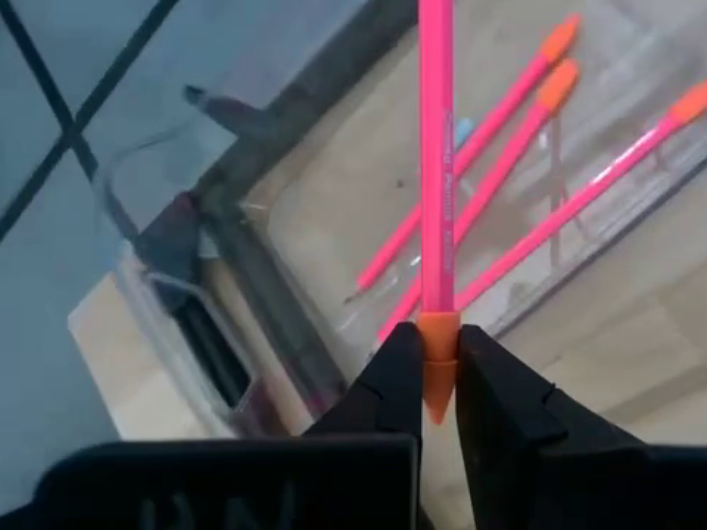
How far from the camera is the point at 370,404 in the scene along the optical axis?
0.069 m

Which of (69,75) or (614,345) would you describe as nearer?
(614,345)

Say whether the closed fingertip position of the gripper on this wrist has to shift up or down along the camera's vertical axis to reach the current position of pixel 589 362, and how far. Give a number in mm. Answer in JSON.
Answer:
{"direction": "down", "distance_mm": 28}

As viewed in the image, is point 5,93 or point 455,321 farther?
point 5,93

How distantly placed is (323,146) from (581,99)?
151mm

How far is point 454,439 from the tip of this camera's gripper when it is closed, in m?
0.171

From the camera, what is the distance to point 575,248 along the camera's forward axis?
0.228 metres

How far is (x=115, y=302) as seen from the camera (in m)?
0.378

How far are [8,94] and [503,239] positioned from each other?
249.0 cm

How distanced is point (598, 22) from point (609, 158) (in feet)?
0.223

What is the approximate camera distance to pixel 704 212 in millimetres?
201

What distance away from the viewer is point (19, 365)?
75.26 inches

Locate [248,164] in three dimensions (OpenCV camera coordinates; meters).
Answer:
(-0.066, -0.065, 0.314)

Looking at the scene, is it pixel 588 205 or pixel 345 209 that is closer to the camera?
pixel 588 205

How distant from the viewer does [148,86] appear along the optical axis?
1.710 m

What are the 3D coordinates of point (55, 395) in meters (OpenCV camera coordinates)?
(-1.061, 0.468, 1.805)

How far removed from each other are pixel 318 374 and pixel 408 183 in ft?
0.406

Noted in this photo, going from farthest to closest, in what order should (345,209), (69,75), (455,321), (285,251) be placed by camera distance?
(69,75), (285,251), (345,209), (455,321)

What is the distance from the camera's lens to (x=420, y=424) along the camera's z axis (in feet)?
0.206

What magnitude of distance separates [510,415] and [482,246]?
0.195 meters

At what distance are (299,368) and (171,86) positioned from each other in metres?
1.620

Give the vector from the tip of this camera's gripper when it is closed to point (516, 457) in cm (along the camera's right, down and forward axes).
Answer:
(0.0, 0.5, -4.7)

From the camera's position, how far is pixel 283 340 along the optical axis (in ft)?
0.967

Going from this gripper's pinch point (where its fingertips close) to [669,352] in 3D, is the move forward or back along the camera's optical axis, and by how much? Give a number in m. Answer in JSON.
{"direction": "forward", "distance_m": 0.100}

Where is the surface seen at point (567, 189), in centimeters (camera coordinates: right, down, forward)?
(10.8, -3.8, 22.9)

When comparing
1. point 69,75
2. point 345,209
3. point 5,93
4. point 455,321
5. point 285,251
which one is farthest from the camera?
point 5,93

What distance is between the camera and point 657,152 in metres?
0.210
